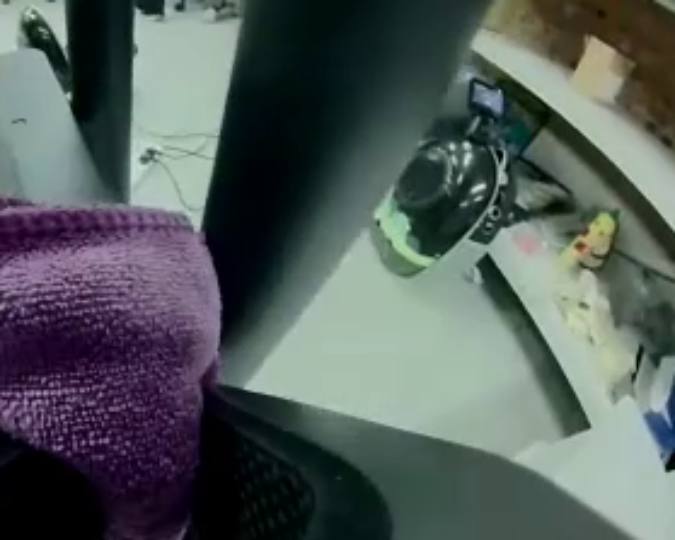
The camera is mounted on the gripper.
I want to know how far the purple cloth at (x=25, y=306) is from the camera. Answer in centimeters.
5.1 cm
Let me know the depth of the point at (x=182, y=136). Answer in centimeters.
120.2 cm
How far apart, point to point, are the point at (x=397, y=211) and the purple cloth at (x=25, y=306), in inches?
42.8 in
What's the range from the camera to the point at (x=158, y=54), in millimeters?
1552 mm
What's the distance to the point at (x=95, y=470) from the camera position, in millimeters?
60 mm
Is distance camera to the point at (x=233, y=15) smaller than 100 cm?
No
